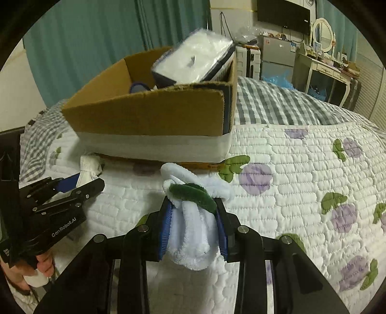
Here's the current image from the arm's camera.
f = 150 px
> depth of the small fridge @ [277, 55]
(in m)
1.042 m
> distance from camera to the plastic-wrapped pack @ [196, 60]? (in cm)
10.5 cm
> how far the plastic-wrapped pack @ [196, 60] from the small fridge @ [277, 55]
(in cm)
162.0 cm
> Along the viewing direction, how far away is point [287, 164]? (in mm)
171 mm
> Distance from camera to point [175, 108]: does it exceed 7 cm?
yes
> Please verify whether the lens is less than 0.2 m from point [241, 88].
no
